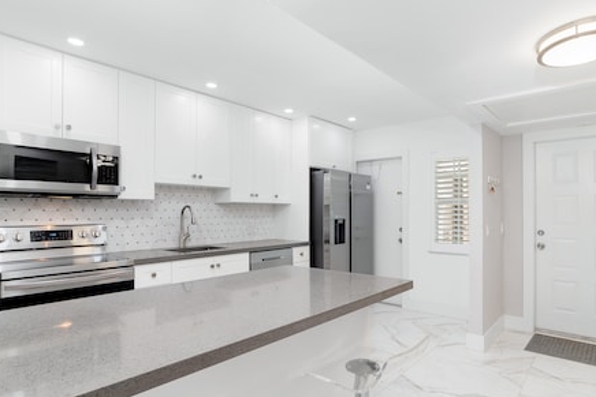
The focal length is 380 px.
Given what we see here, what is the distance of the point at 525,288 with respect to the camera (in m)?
3.80

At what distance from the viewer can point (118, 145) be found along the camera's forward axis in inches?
125

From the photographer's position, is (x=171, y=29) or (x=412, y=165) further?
(x=412, y=165)

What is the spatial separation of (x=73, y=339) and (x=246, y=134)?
3243 mm

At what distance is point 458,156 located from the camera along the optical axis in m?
4.31

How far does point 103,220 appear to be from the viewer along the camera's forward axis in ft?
10.9

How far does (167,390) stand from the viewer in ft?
3.37

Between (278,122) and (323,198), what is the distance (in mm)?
1007

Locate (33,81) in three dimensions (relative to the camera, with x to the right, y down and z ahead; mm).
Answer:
(-1745, -772, 2813)

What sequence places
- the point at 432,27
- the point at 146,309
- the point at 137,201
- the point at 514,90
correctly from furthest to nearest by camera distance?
the point at 137,201 > the point at 514,90 > the point at 432,27 > the point at 146,309

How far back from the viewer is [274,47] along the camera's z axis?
2711 mm

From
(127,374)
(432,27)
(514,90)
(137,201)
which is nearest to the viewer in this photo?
(127,374)

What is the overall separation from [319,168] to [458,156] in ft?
5.33

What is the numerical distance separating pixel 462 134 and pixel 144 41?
330 cm

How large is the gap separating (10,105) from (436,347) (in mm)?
3767

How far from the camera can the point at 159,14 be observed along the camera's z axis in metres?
2.37

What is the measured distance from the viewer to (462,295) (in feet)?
13.8

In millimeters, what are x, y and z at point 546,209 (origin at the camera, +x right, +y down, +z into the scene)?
(2580, 114, 3741)

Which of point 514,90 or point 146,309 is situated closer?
point 146,309

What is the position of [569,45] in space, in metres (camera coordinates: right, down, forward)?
(1.21, -0.68, 1.64)

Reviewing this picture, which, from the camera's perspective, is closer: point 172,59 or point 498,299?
point 172,59

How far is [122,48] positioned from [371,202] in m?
3.31

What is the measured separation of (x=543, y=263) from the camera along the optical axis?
3.74m
